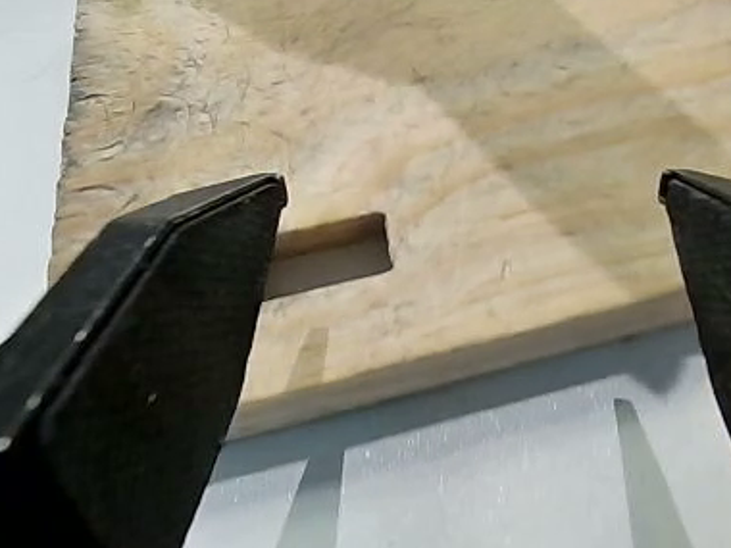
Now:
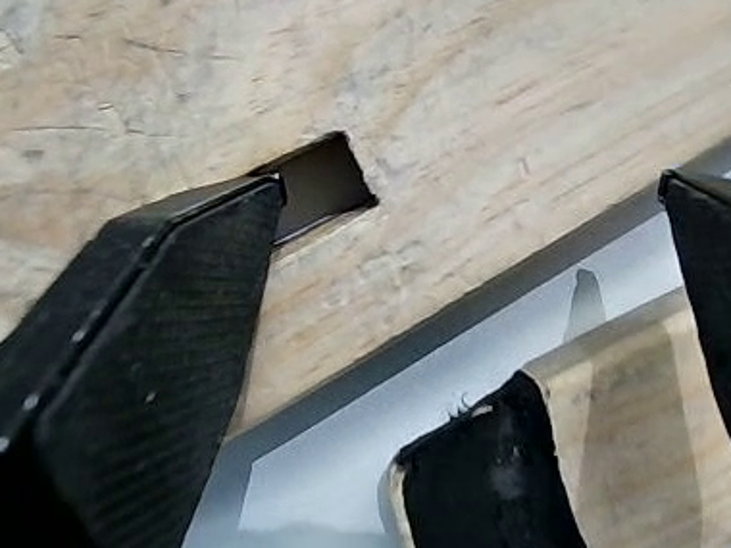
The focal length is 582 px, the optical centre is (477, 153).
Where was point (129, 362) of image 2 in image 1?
on the gripper
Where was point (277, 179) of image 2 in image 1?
on the gripper
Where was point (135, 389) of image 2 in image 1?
on the gripper
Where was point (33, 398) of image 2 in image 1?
on the gripper
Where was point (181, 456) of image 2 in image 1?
on the gripper
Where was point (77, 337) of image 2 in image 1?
on the gripper
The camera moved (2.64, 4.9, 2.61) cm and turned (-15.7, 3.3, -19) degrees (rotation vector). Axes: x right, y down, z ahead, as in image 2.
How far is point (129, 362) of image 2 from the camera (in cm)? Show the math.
Same point in image 1: it moves with the camera, so can't triangulate
Depth ≈ 6.0 cm
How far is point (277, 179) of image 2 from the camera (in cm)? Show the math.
Same point in image 1: it moves with the camera, so can't triangulate
Depth ≈ 9.6 cm
